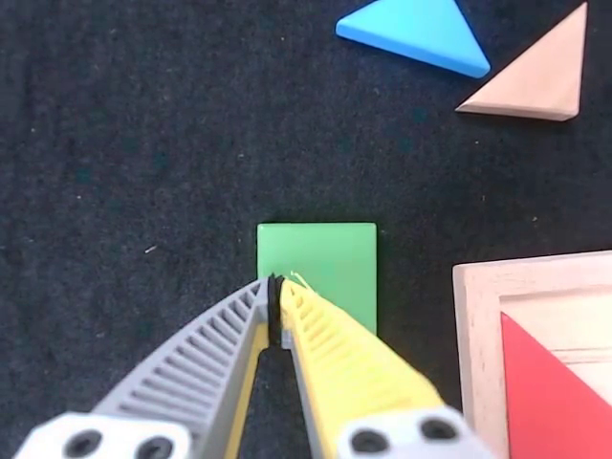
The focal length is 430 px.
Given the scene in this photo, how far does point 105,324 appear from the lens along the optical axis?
0.132 meters

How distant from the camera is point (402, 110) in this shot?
13.4 cm

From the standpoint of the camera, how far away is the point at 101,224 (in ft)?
0.433

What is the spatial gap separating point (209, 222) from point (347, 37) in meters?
0.069

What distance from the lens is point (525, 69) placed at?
12.8 centimetres

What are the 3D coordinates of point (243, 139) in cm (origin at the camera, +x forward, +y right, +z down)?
(13.3, -1.6, -2.6)

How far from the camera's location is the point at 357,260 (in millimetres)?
126

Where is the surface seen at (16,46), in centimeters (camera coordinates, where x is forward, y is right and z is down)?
(13.0, -8.4, -5.3)

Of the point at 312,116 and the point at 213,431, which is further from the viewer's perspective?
the point at 312,116

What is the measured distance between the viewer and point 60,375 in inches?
5.20

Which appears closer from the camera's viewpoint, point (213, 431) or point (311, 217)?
point (213, 431)

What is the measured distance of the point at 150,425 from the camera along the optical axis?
0.238 feet

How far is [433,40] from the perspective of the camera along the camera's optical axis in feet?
0.416

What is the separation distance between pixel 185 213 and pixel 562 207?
117 millimetres

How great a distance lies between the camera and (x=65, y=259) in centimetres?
13.2

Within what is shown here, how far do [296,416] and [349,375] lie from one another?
0.178ft

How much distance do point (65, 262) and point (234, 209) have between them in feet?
0.174

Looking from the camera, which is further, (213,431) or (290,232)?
(290,232)

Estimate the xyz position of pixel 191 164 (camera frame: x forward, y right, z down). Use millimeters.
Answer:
(132, -32, -18)

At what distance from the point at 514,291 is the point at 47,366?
0.472 ft
